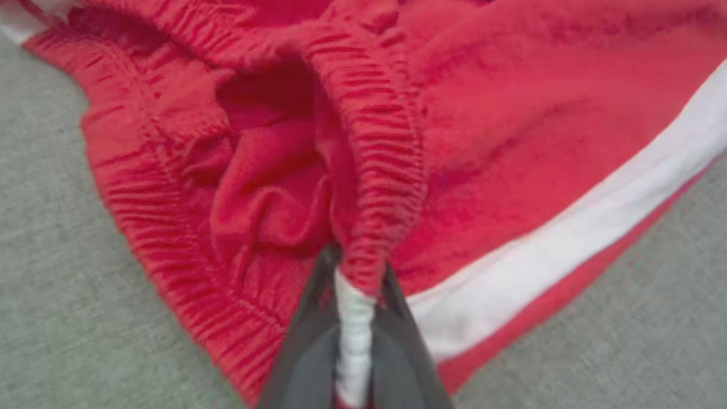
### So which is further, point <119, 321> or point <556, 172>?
point <556, 172>

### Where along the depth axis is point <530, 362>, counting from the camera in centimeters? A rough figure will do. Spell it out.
eleven centimetres

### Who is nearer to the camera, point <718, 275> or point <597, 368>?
point <597, 368>

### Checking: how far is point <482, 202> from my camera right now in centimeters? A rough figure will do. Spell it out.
thirteen centimetres

